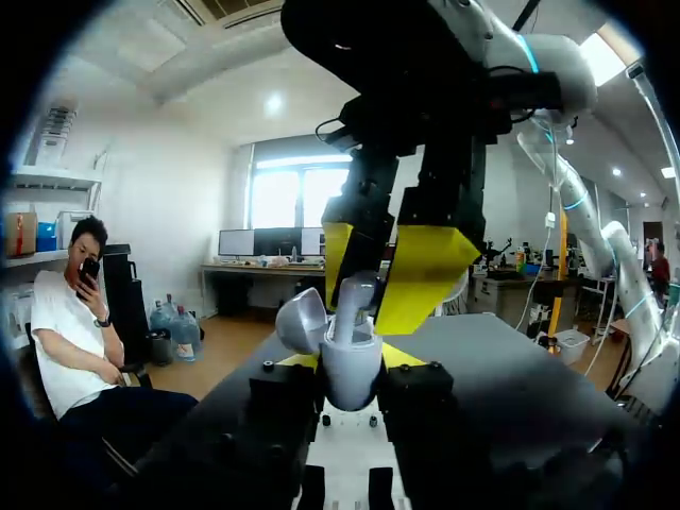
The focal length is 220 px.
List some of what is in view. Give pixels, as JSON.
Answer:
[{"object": "earbud case", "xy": [351, 378]}]

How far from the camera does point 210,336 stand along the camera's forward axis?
194.4cm

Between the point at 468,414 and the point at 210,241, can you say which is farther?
the point at 210,241

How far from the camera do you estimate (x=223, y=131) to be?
2292 millimetres

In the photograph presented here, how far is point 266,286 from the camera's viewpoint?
2.953 meters

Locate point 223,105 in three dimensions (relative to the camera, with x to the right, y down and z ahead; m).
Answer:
(-1.400, -1.710, 1.743)

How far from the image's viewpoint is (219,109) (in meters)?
1.799

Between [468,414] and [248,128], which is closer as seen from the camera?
[468,414]

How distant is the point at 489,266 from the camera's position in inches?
68.18

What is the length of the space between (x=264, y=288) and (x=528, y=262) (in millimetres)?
3466

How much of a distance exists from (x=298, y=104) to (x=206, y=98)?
1051 mm

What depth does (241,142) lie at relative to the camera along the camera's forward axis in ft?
8.975

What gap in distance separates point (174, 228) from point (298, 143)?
2.016 meters

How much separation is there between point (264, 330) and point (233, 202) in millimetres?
1953

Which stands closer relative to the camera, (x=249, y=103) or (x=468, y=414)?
(x=468, y=414)

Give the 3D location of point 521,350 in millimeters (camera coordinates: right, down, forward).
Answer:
(398, 210, 376)

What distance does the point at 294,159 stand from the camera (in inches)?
114.93

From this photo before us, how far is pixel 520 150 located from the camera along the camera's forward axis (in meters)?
2.376
